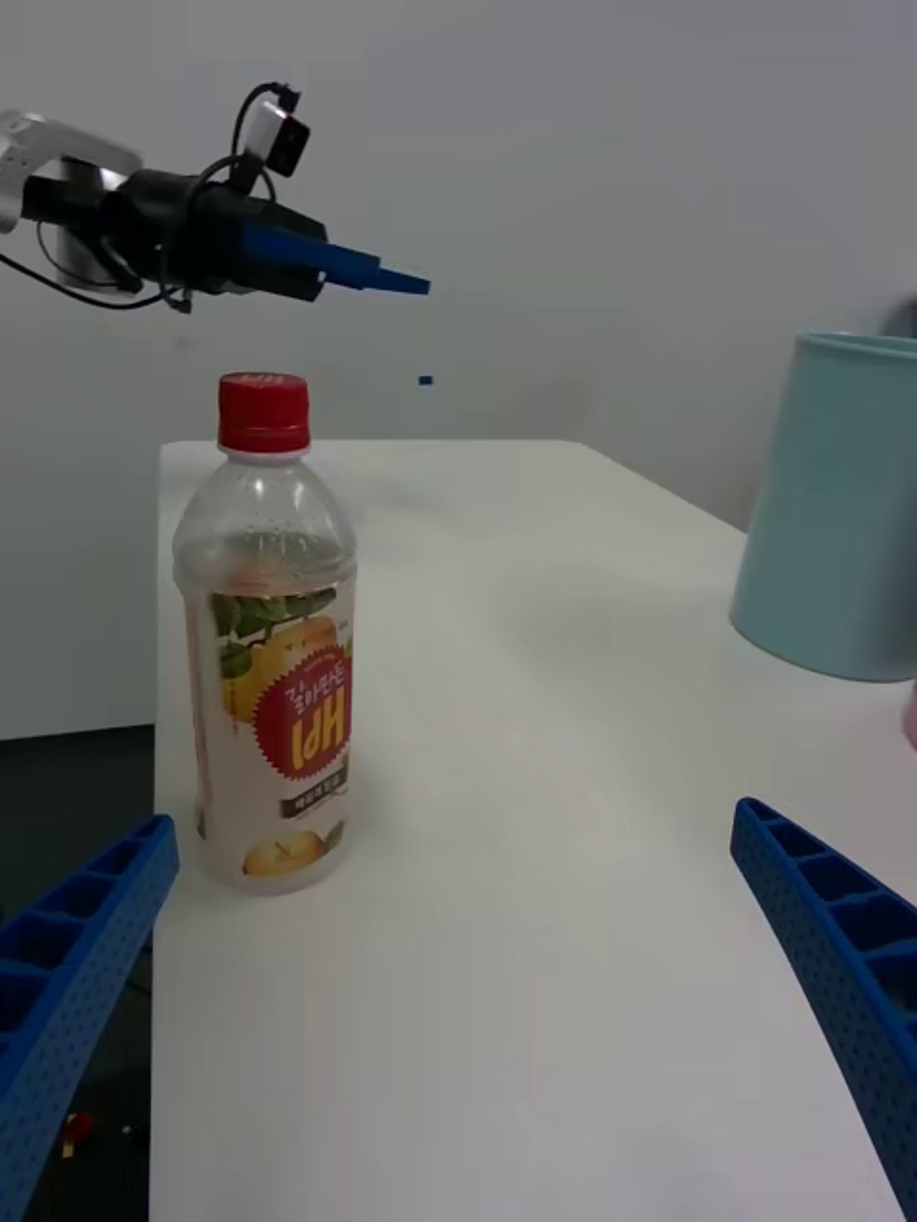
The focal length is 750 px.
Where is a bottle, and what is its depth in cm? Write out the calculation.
Pixel: (266, 569)
Opposite edges: (188, 632), (352, 632)
Apparent size = 352 - 188 = 164 px
Actual size ≈ 6.0 cm
Depth = focal length × actual size / apparent size = 750 × 6.0 / 164 = 27.4 cm
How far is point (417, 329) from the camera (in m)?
1.494
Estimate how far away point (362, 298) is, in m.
1.432
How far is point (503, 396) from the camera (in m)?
1.619
